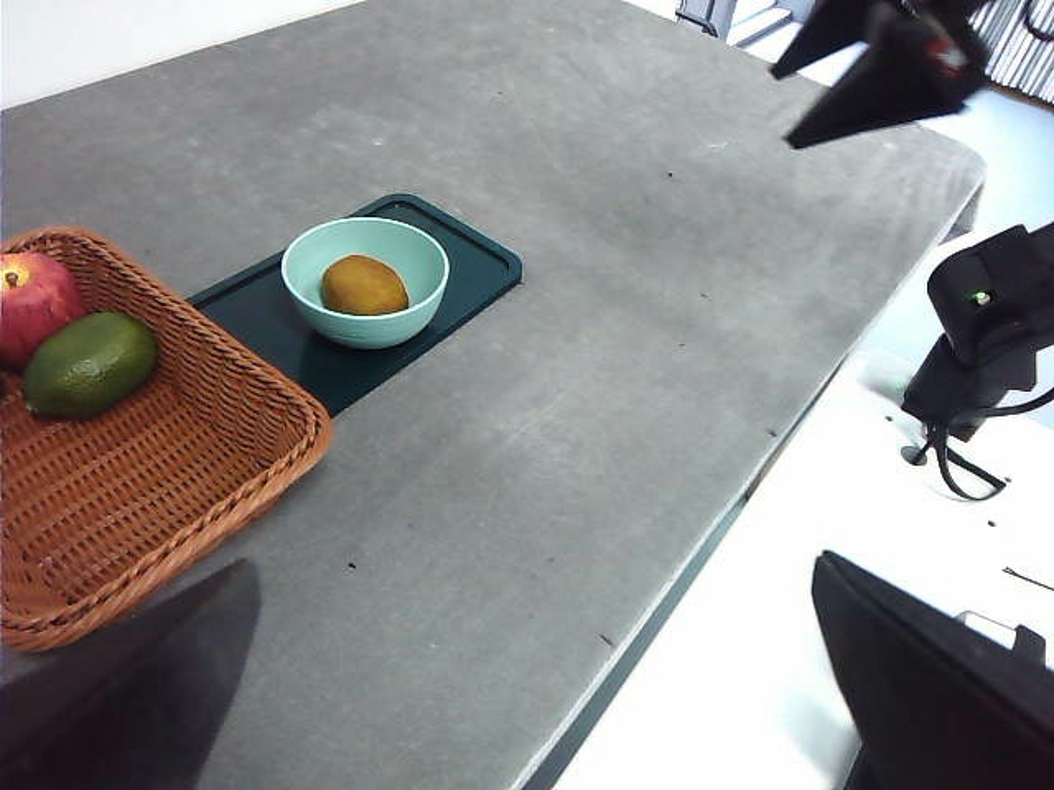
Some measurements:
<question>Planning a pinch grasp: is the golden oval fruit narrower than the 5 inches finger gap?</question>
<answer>Yes</answer>
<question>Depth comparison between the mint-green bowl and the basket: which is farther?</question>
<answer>The mint-green bowl</answer>
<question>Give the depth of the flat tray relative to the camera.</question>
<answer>26.3 inches</answer>
